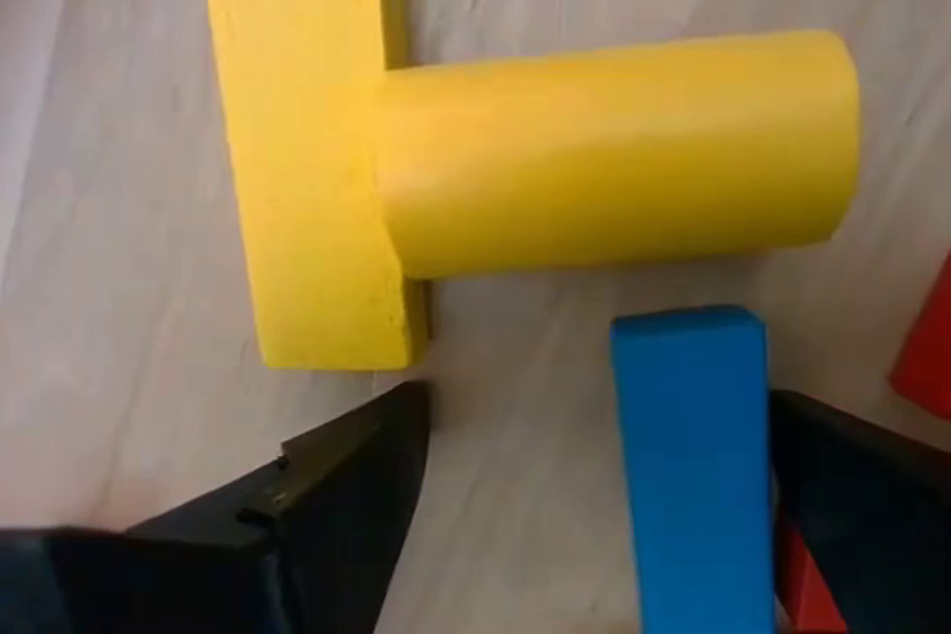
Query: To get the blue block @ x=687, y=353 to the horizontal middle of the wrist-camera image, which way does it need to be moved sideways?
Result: left
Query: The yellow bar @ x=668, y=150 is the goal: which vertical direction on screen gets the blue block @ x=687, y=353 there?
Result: up
